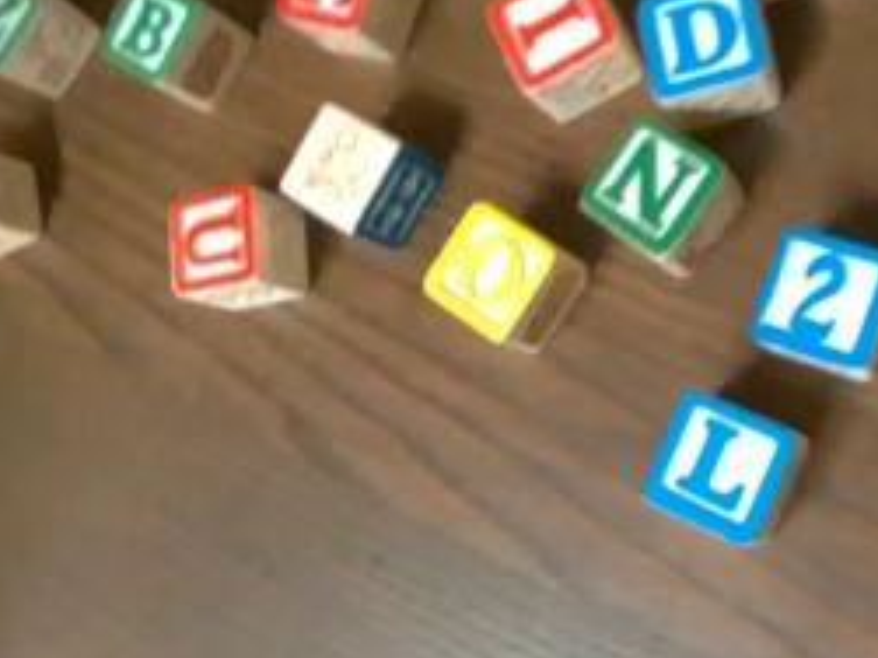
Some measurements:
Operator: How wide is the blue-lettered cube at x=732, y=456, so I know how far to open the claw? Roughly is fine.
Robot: 31 millimeters, roughly.
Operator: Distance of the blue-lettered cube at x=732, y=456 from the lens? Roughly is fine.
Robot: Estimated at 279 millimeters.
